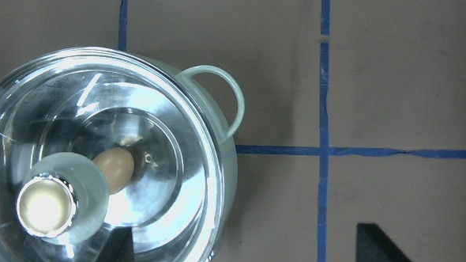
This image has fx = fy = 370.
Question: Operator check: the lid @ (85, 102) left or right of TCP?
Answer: left

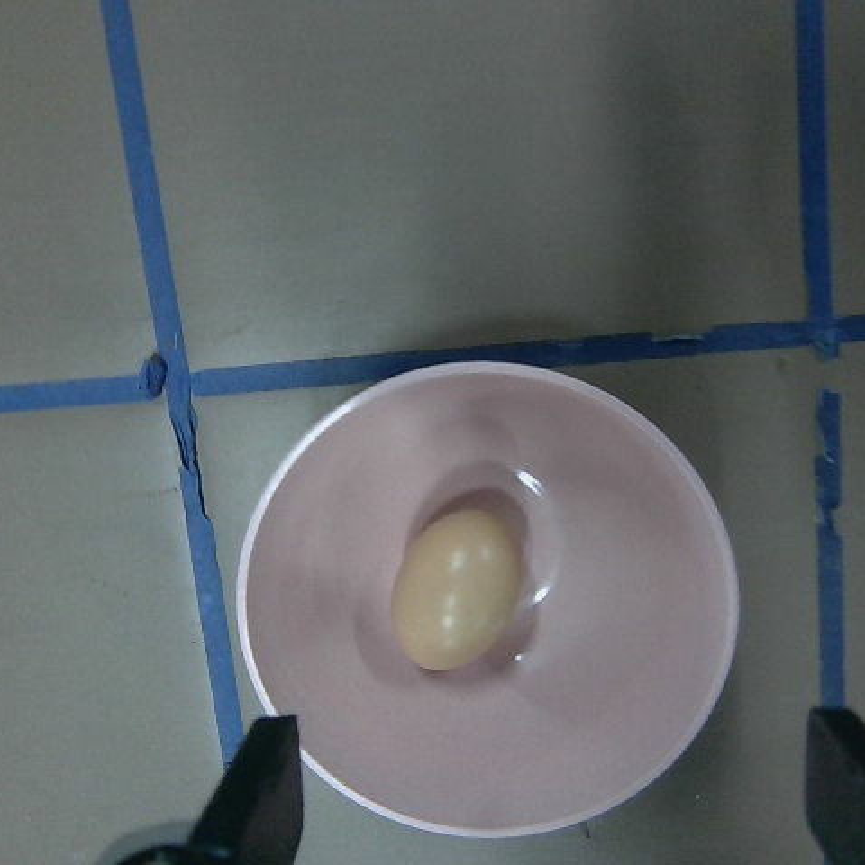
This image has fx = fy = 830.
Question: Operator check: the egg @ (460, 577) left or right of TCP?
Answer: left

